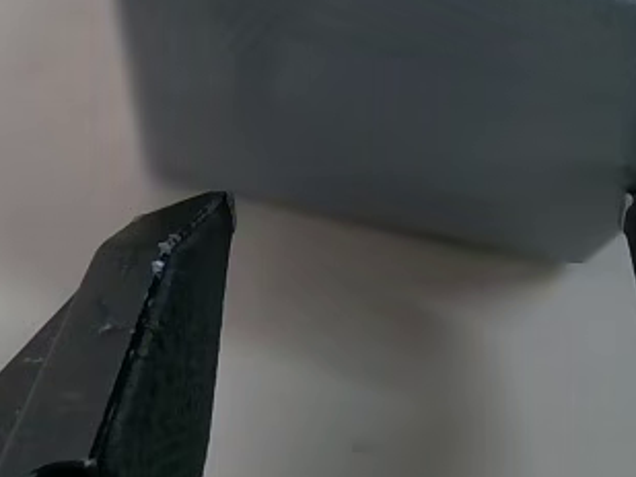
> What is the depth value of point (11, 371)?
6.5 centimetres
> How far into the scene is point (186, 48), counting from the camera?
9.0 centimetres
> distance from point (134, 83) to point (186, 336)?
3.8 centimetres
